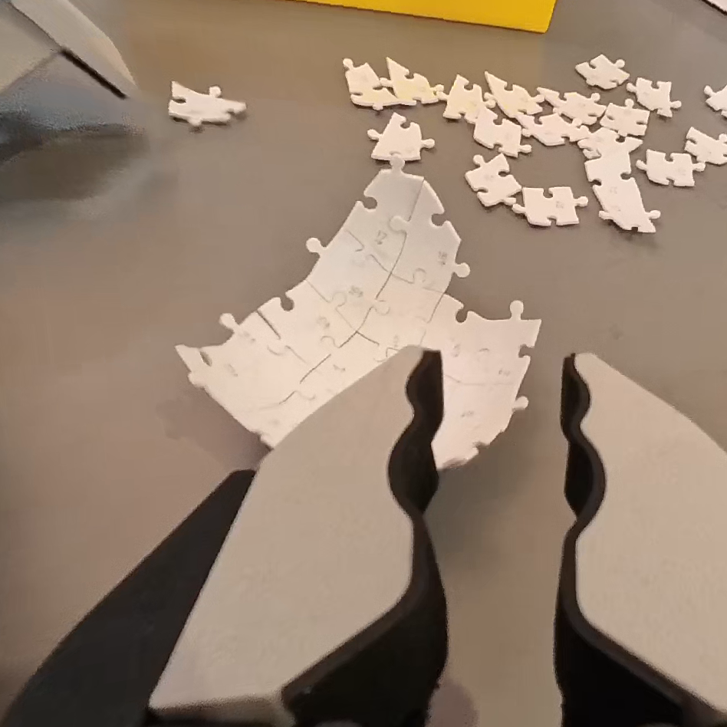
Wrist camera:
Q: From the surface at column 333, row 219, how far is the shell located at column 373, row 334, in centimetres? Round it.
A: 8 centimetres.
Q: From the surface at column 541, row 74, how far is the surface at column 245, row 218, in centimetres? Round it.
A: 22 centimetres.
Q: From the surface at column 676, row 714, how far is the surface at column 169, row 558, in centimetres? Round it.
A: 6 centimetres.
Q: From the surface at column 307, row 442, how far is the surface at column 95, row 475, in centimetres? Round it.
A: 16 centimetres.
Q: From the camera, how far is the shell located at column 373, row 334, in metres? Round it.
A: 0.26 metres.
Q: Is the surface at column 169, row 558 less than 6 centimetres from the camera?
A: No.
